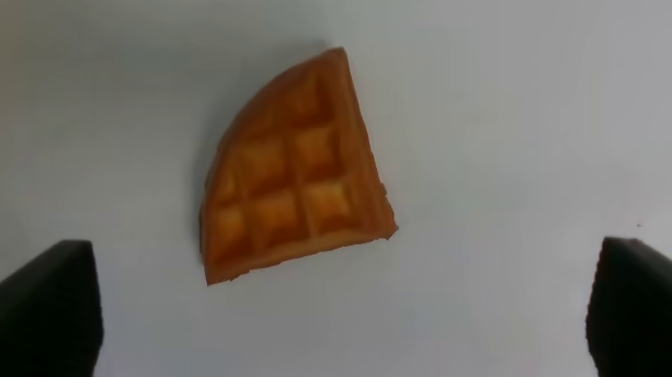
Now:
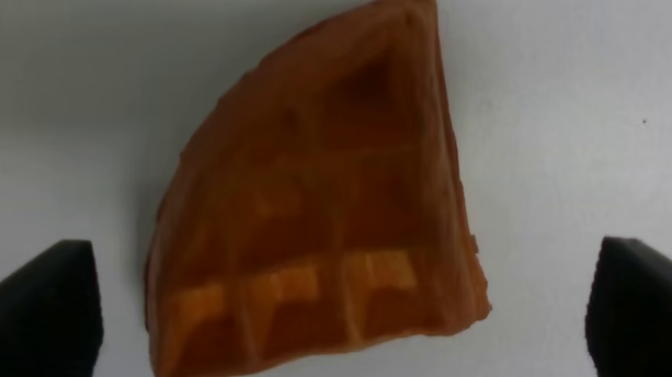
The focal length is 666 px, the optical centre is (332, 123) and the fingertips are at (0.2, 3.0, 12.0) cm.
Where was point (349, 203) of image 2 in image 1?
[305, 158]
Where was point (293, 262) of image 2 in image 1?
[277, 192]
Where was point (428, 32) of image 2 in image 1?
[340, 67]
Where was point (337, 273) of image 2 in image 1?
[301, 197]
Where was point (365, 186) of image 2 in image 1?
[313, 148]
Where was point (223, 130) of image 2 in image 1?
[237, 123]
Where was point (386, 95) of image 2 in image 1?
[319, 100]
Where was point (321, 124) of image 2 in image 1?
[286, 115]
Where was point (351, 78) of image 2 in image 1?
[300, 92]
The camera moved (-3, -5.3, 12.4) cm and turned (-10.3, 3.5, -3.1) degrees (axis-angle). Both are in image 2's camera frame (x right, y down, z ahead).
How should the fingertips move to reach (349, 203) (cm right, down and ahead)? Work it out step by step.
In image 1: (305, 158)
Lens distortion: small
With the camera's turn undone = (305, 158) rotated by (10.3, -3.5, 3.1) degrees = (265, 35)
Disparity in y = 35 - 203 = -168 px
Pixels from centre = 35 - 123 = -88 px
Depth = (focal length * move down - pixels from centre * move ahead) / disparity = (666 * (-5.3) - (-88) * 12.4) / (-168) = (-3529.8 - (-1091.2)) / (-168) = -2438.6 / (-168) = 14.5 cm
Right of the camera = (x - centre x) * depth / focal length = (349 - 332) * 14.5 / 666 = 0.4 cm
Down from the camera = (y - centre y) * depth / focal length = (203 - 123) * 14.5 / 666 = 1.7 cm
From the fingertips = (right, down, depth) - fingertips = (0.4, 1.7, 14.5) - (0.2, 3.0, 12.0) = (0.2, -1.3, 2.5) cm
If I closed now, would that point be between the fingertips? no
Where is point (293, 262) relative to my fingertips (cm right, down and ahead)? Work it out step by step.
In image 1: (277, 192)
Lens distortion: small
With the camera's turn undone = (277, 192) rotated by (10.3, -3.5, 3.1) degrees = (235, 68)
Disparity in y = 68 - 262 = -194 px
Pixels from centre = 68 - 123 = -55 px
Depth = (focal length * move down - pixels from centre * move ahead) / disparity = (666 * (-5.3) - (-55) * 12.4) / (-194) = (-3529.8 - (-682)) / (-194) = -2847.8 / (-194) = 14.7 cm
Right of the camera = (x - centre x) * depth / focal length = (293 - 332) * 14.7 / 666 = -0.9 cm
Down from the camera = (y - centre y) * depth / focal length = (262 - 123) * 14.7 / 666 = 3.1 cm
From the fingertips = (right, down, depth) - fingertips = (-0.9, 3.1, 14.7) - (0.2, 3.0, 12.0) = (-1.1, 0.1, 2.7) cm
If I closed now, would that point be between the fingertips? no
